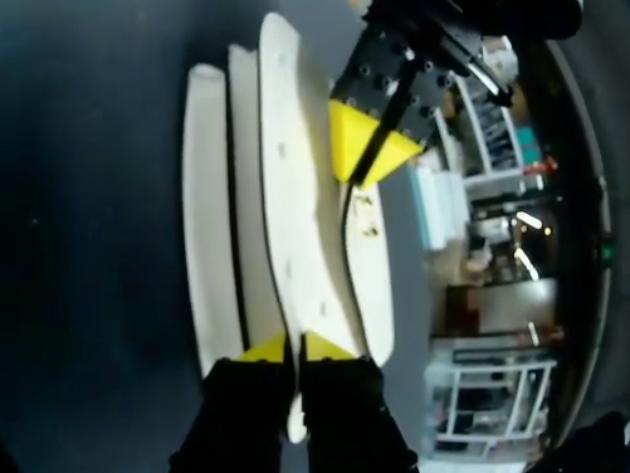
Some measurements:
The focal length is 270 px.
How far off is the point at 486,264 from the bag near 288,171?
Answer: 421.2 cm.
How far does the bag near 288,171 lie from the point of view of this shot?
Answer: 11.1 cm.
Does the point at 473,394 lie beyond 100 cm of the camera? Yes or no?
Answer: Yes.
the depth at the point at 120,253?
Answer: 9.0 cm.
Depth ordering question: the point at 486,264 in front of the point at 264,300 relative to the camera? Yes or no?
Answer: No.
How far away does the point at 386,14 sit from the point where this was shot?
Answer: 9.5 cm.
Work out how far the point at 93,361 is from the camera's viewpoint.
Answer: 7.1 cm.
